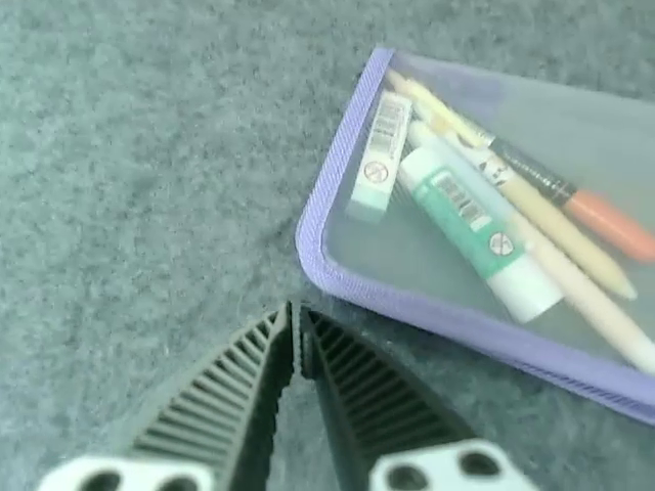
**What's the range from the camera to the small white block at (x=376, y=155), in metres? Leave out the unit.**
0.210

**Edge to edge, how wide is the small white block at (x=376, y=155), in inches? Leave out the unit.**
0.7

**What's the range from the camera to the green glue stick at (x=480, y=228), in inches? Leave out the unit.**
7.7

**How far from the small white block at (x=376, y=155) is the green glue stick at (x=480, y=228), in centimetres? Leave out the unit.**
5.6

